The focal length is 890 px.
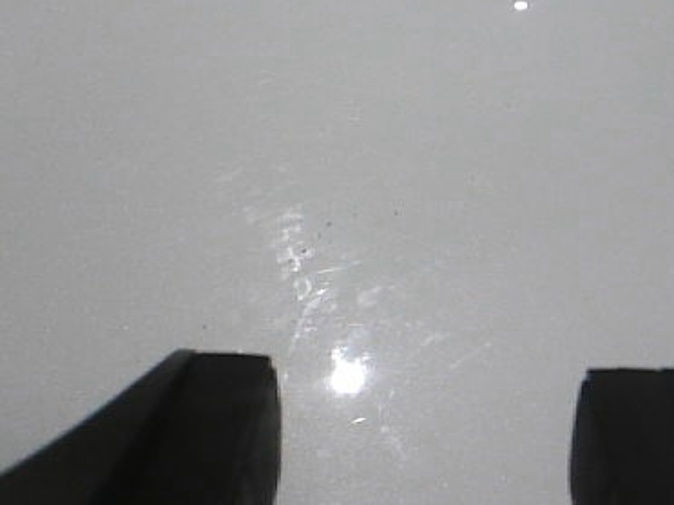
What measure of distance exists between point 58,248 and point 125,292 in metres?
0.040

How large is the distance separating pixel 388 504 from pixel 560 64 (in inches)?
9.91

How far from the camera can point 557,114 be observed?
1.408ft

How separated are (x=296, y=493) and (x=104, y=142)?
20.5 cm

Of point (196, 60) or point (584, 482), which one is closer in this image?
point (584, 482)

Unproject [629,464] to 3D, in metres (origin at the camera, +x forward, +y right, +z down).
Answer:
(0.088, 0.030, 0.021)

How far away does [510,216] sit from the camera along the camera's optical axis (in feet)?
1.285

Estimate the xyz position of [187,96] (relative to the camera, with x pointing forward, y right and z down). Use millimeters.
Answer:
(455, -74, -78)

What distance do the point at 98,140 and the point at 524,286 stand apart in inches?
8.49

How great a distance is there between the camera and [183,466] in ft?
0.310

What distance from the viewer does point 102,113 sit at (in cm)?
45.1

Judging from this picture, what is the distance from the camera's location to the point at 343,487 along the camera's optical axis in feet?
1.052

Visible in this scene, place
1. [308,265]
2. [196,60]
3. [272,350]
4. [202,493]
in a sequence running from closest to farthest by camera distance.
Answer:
1. [202,493]
2. [272,350]
3. [308,265]
4. [196,60]

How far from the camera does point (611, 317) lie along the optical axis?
354 mm

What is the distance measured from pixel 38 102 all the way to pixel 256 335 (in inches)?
7.24

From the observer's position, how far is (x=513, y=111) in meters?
0.433

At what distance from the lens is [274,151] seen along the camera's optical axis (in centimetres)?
42.6

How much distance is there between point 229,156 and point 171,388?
0.328 meters

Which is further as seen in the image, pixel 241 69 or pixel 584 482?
pixel 241 69

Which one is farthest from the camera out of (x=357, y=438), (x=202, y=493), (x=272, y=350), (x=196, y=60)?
(x=196, y=60)

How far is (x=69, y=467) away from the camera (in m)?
0.088

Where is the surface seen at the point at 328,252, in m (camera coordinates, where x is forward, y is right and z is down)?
(0.386, -0.003, 0.000)

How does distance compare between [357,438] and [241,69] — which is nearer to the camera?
[357,438]
